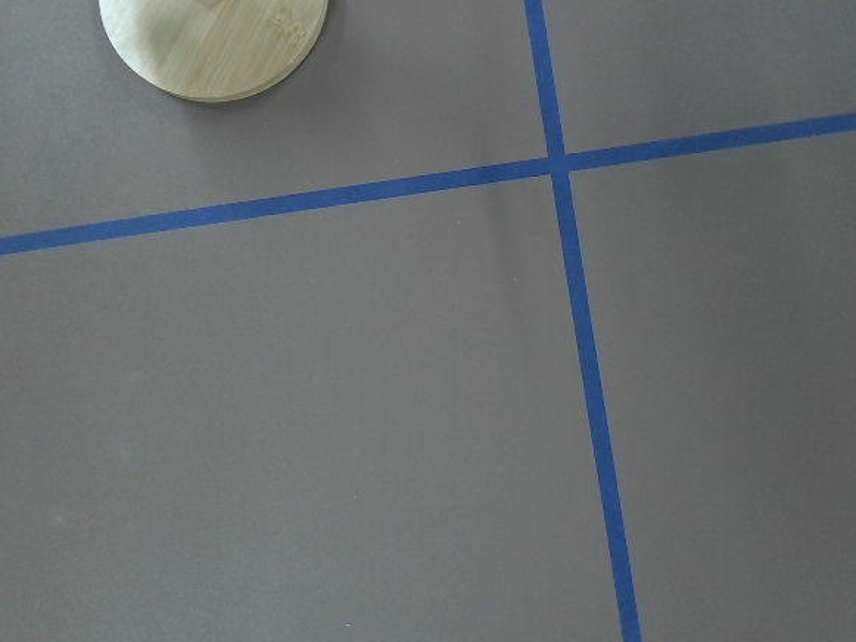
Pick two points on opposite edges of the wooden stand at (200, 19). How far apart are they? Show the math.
Physical size ≈ 12.3 cm
Edge pixels: (102, 19), (324, 19)
Size in pixels = 324 − 102 = 222 px
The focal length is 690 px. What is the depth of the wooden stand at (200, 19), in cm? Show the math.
Depth = focal length × physical size / size in pixels = 690 × 12.3 / 222 = 38.2 cm
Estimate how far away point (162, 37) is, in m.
0.376
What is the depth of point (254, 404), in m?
0.380
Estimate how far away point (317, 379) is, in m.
0.381
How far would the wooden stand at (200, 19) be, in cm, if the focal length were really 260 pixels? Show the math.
Depth = focal length × physical size / size in pixels = 260 × 12.3 / 222 = 14.4 cm
